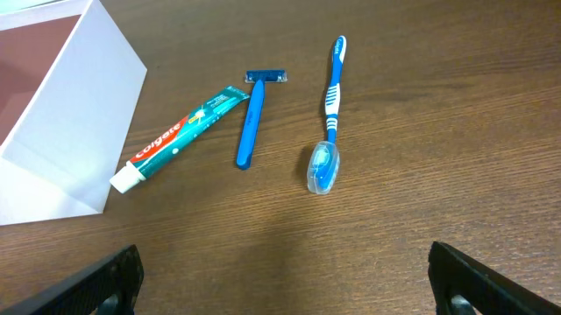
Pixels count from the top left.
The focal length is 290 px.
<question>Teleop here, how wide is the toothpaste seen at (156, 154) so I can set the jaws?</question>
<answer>roughly 22 millimetres</answer>
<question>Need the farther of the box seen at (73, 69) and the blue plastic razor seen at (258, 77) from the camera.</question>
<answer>the blue plastic razor</answer>
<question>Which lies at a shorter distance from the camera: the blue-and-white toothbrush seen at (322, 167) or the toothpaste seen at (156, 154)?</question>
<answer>That would be the blue-and-white toothbrush.</answer>
